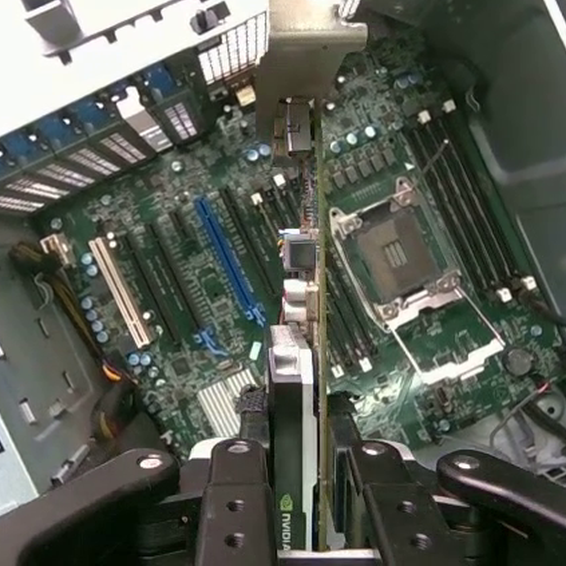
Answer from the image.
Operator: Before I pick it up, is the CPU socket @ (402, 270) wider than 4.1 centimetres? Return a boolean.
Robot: true
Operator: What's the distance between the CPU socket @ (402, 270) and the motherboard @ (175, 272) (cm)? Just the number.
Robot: 17.0
